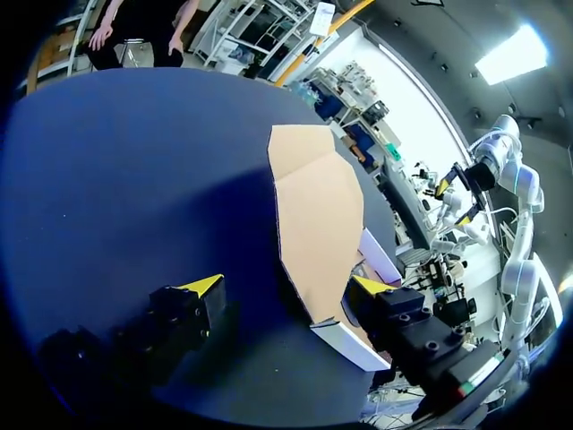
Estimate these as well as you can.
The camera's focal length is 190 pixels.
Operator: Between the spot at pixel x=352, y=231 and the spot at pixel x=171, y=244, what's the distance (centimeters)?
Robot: 20.4
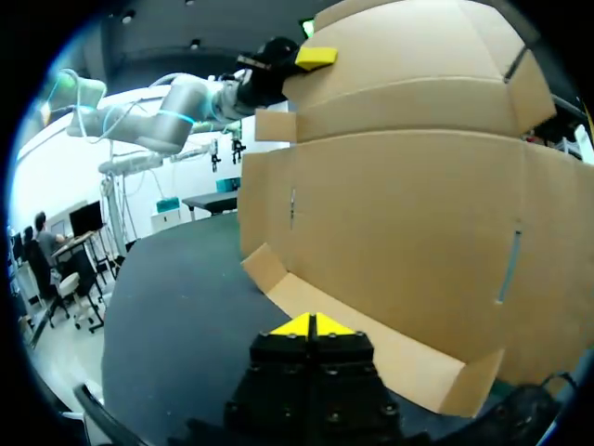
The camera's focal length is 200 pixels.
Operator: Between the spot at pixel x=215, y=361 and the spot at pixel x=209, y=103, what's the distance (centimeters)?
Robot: 43.6
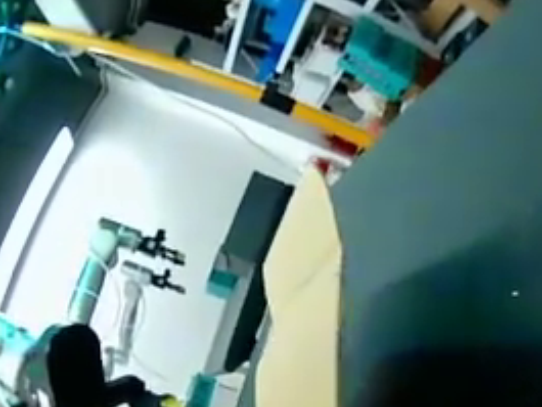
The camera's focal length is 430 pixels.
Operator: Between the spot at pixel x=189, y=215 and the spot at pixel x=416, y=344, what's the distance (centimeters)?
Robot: 323.5
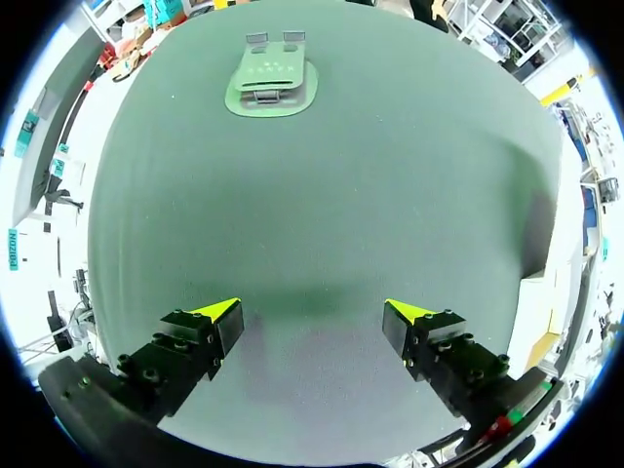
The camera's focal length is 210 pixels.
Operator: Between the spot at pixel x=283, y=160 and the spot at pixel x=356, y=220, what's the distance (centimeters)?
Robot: 6.9
